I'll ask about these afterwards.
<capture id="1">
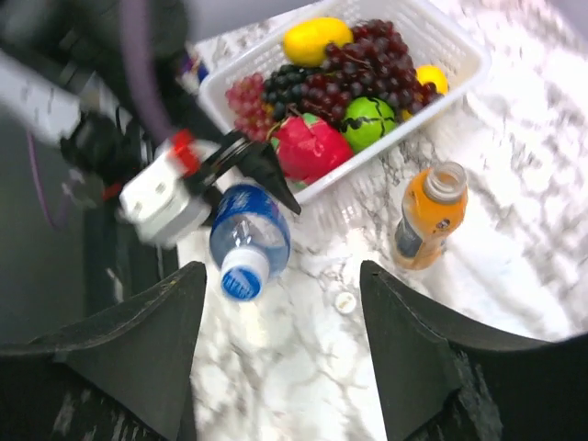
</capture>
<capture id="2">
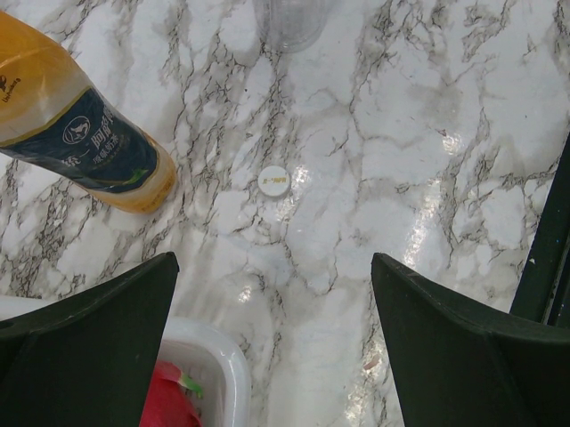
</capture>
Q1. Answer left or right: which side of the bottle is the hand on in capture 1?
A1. left

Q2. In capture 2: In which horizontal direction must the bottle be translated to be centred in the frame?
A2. right

